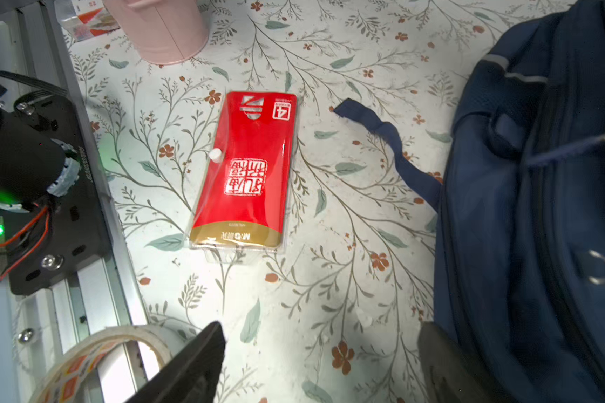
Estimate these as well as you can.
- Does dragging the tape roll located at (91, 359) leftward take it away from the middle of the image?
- Yes.
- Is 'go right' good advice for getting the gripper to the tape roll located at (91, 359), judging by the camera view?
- No.
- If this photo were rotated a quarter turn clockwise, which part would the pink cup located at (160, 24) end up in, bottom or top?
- Top.
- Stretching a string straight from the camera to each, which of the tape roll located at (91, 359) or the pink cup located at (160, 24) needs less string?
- The tape roll.
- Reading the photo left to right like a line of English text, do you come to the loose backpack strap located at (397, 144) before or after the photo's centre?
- After.
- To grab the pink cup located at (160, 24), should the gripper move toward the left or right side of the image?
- Left.
